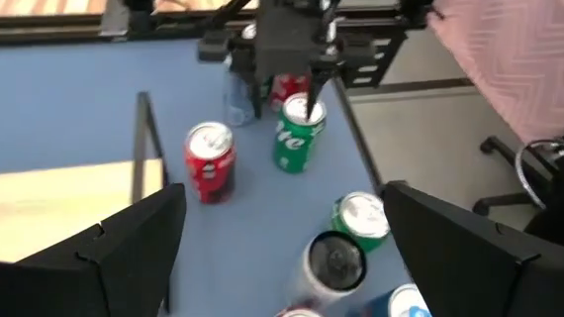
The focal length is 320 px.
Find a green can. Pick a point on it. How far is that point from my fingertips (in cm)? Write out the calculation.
Where the fingertips would meet: at (285, 198), depth ≈ 11.0 cm
Green can: at (298, 134), depth ≈ 43.4 cm
Forward = object depth - fingertip depth = 43.4 - 11.0 = 32.4 cm
Right of the fingertips ≈ 4.7 cm
Down from the fingertips ≈ -3.0 cm
Distance = sqrt(forward^2 + right^2 + down^2) = sqrt(32.4^2 + 4.7^2 + (-3.0)^2) = 32.9 cm
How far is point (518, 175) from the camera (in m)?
1.270
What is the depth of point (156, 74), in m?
0.628
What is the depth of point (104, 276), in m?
0.060
